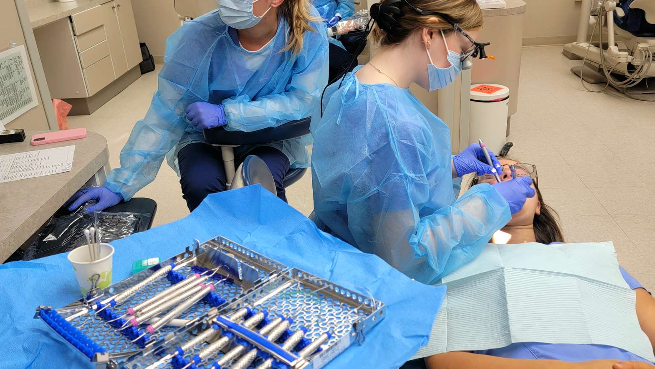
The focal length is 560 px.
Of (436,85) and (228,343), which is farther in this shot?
(436,85)

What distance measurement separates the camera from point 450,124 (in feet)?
9.55

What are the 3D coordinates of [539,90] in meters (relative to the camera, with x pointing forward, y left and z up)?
(4.27, -1.62, 0.72)

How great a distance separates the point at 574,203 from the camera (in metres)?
2.67

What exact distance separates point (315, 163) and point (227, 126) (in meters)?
0.48

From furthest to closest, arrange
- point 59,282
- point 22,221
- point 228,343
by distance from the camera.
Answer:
point 22,221 → point 59,282 → point 228,343

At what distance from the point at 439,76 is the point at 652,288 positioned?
1320mm

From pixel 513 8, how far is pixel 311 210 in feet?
5.22

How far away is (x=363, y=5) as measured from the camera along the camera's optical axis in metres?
5.46

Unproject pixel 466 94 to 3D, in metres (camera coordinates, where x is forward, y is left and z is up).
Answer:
(2.82, -0.71, 0.45)

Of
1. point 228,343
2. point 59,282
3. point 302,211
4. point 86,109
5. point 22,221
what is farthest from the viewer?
point 86,109

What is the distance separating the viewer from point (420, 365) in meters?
1.20

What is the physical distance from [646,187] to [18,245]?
2749 millimetres

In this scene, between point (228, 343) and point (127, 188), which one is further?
point (127, 188)

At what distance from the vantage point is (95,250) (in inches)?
38.9

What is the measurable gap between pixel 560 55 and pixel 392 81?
440cm

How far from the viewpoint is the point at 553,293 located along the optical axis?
3.92 ft

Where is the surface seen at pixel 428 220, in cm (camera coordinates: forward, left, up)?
(123, -22, -8)

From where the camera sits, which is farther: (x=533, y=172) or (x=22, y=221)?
(x=533, y=172)

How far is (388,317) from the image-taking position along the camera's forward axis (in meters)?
0.90

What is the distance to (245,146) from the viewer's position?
1933 millimetres

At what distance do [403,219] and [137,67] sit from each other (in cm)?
466

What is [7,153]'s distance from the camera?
5.39 ft
